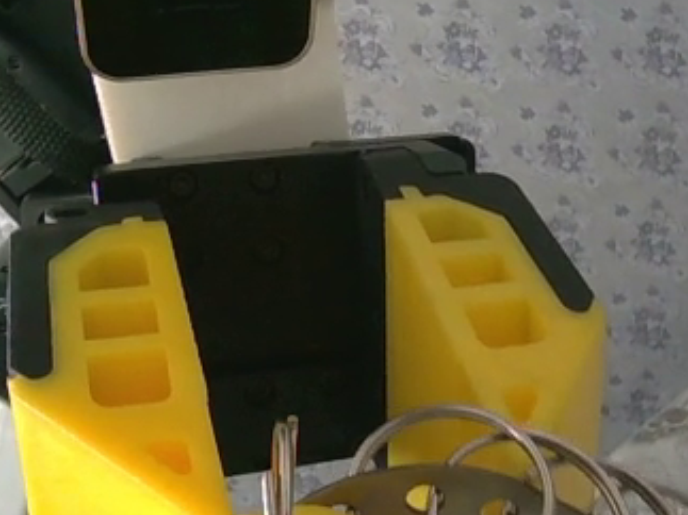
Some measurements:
For this image, is the camera closer to point (648,15) or not, when compared with point (237,235)? (Y/N) -> N
Find the depth of point (256,433). (Unit: m) Just the number. -> 0.175
How far is point (237,235) from point (384,356) in m? Just the number. -> 0.037
Answer this for the image: point (669,424) closer to the camera than point (384,356)? (Y/N) -> N
Is point (24,233) in excess of 0.05 meters from the lens? (Y/N) -> Y
Can you tell how far point (126,243) is from the camera in m? Just the number. -> 0.133
